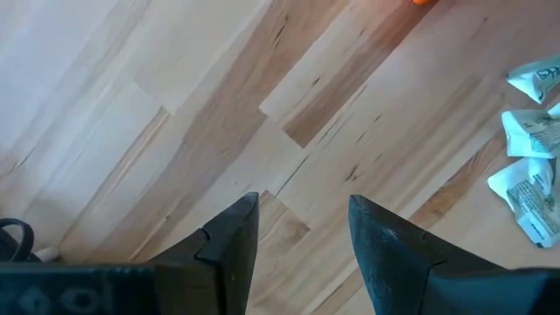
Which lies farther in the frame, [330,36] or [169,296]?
[330,36]

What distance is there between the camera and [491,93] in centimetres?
18.5

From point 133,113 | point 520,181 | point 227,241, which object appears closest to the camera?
point 227,241

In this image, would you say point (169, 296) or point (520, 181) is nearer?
point (169, 296)

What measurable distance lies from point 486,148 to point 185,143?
0.211 meters

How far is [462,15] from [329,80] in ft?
0.311

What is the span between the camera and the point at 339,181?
20.2 centimetres

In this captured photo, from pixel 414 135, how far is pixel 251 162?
115mm

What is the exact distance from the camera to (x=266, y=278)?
0.705 ft

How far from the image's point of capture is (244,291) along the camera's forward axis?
84 mm

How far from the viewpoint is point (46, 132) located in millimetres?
225

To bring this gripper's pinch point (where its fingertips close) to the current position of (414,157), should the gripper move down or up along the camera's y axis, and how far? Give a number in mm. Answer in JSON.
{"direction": "up", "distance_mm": 21}

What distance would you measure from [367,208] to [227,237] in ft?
0.155

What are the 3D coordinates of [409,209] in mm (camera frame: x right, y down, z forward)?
(89, 35, 198)

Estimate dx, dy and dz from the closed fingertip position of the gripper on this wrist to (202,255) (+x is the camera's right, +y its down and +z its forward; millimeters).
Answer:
(-27, 2, -48)

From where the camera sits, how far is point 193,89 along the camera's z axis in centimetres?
20.8

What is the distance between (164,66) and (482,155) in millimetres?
232

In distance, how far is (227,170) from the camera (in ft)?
0.692

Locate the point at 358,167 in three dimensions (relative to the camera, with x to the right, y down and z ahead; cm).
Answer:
(5.4, 0.5, 20.0)

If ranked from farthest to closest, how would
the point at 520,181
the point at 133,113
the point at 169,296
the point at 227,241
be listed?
the point at 133,113, the point at 520,181, the point at 227,241, the point at 169,296

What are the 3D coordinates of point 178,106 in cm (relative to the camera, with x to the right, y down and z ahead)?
(-7.7, -4.0, 21.1)

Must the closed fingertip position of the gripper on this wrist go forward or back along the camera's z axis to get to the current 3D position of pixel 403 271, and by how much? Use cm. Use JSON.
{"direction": "back", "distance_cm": 4.1}

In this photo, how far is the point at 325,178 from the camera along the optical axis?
0.203 m

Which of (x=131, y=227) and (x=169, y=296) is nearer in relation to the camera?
(x=169, y=296)

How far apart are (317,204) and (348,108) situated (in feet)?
0.233

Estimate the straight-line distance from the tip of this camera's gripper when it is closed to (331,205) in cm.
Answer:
9.9

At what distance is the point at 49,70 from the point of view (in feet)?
0.719
